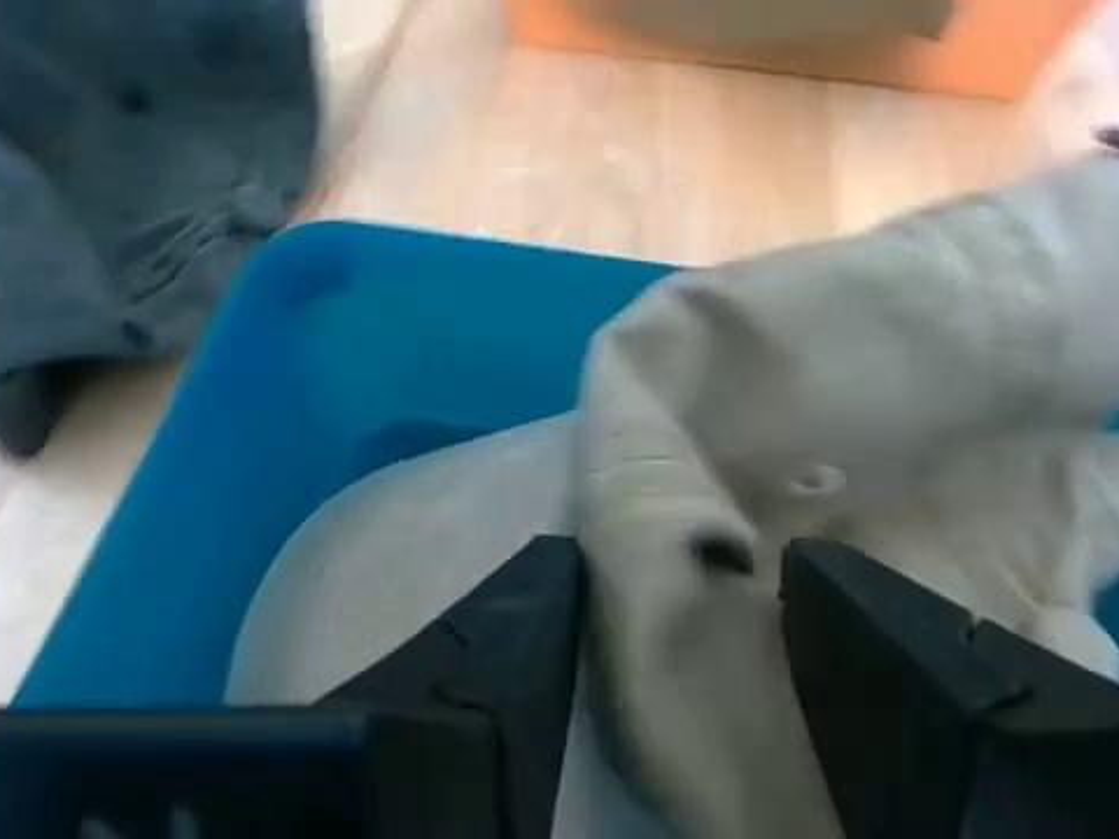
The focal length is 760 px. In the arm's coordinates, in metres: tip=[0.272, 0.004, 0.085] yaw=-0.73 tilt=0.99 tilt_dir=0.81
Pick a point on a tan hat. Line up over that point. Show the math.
Tan hat: at (672, 504)
Going straight down, the gripper lands at: (681, 553)
Gap right in the picture ≈ -0.004 m
Gap up in the picture ≈ -0.001 m
Picture right, in the arm's axes = (cos(yaw), sin(yaw)) = (cos(-0.73), sin(-0.73)) = (0.745, -0.667)
Picture up, in the arm's axes = (-sin(yaw), cos(yaw)) = (0.667, 0.745)
Move = gap right · picture right + gap up · picture up = -0.004 · (0.745, -0.667) + (-0.001) · (0.667, 0.745) = (-0.004, 0.002) m
Goal = tip + move = (0.272, 0.004) + (-0.004, 0.002) = (0.268, 0.006) m
Length of the move = √((-0.004)² + 0.002²) = 0.004 m
Lined up before moving (within 0.02 m)? 0.004 < 0.02, so yes
